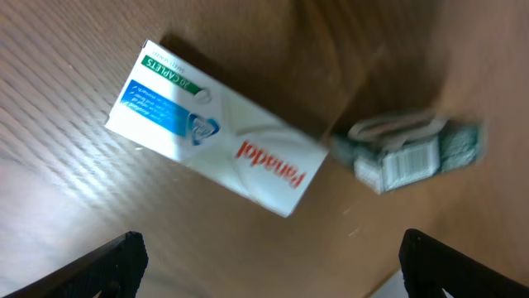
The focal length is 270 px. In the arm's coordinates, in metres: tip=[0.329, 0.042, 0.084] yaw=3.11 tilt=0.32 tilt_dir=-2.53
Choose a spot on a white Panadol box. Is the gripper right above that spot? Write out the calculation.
White Panadol box: at (178, 112)
Going straight down, the gripper lands at: (234, 175)
Gap right in the picture ~ -0.029 m
Gap up in the picture ~ 0.038 m
Picture right, in the arm's axes = (cos(yaw), sin(yaw)) = (cos(3.11), sin(3.11)) = (-1.000, 0.032)
Picture up, in the arm's axes = (-sin(yaw), cos(yaw)) = (-0.032, -1.000)
Move = gap right * picture right + gap up * picture up = -0.029 * (-1.000, 0.032) + 0.038 * (-0.032, -1.000) = (0.028, -0.039) m
Target = tip + move = (0.329, 0.042) + (0.028, -0.039) = (0.357, 0.003) m
Length of the move = sqrt(0.028**2 + (-0.039)**2) = 0.048 m
Lined up (within 0.02 m)? 0.048 >= 0.02, so no
